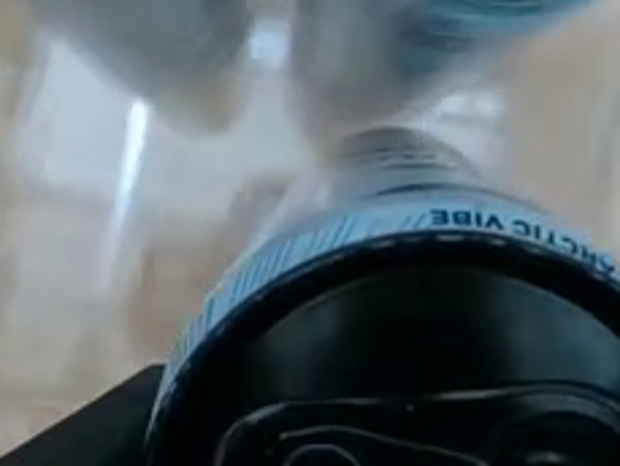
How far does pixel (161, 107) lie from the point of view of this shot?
about 276 mm

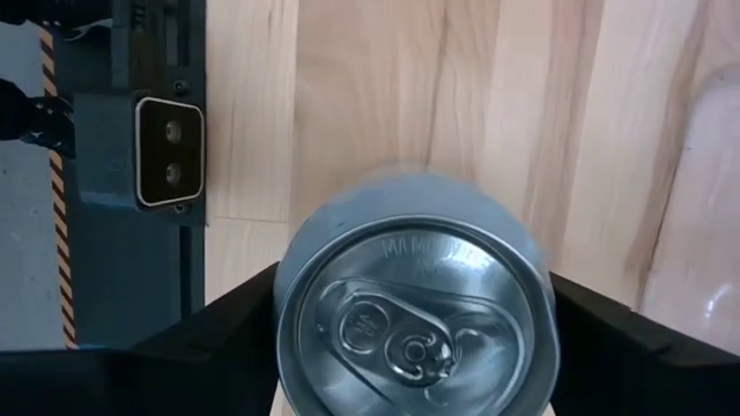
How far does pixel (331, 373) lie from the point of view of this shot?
about 74 mm

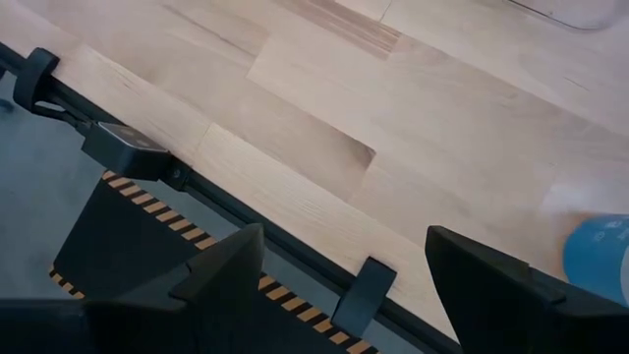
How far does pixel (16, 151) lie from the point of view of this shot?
about 1390 mm

